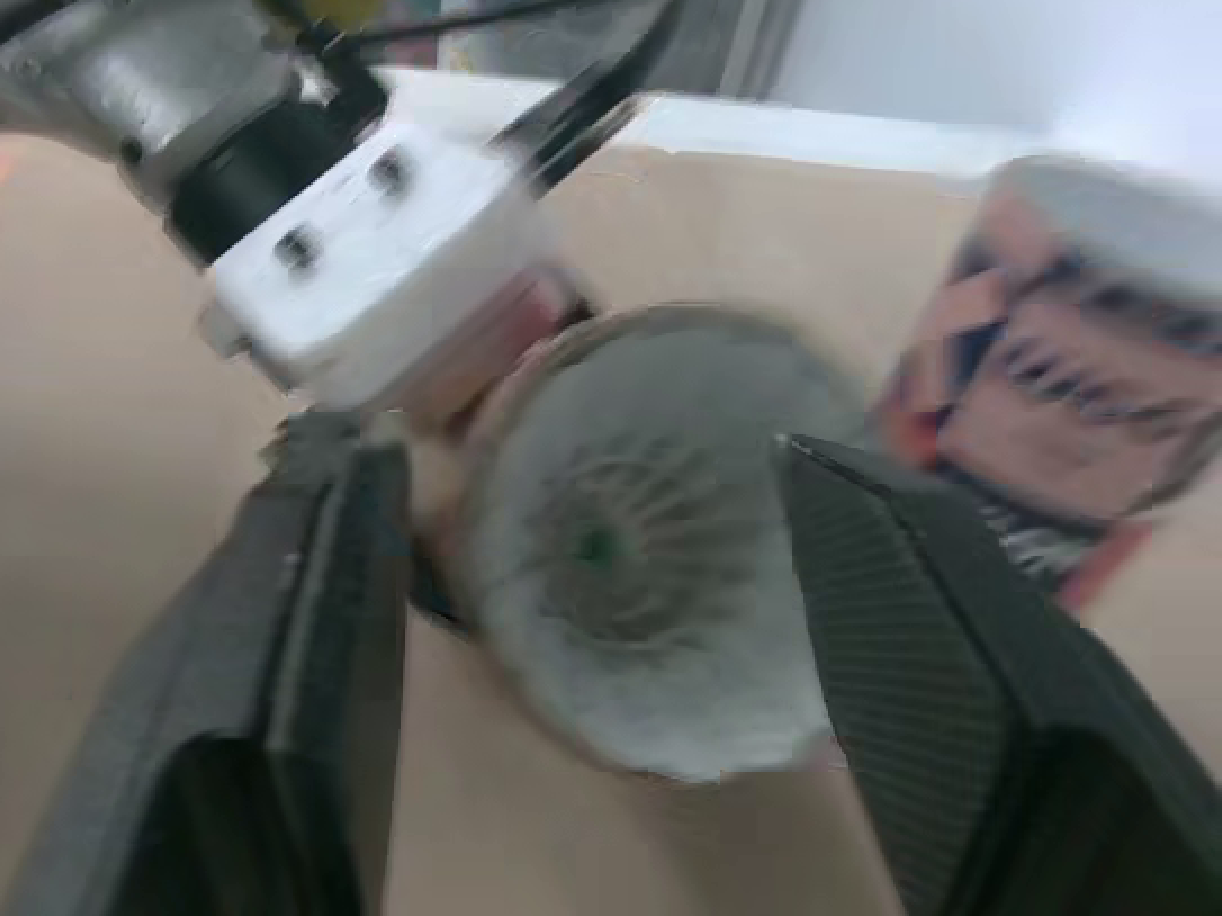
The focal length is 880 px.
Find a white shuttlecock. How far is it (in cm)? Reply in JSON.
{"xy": [687, 624], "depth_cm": 15.9}
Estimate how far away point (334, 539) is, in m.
0.07
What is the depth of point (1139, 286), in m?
0.17
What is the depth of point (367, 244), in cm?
13.8
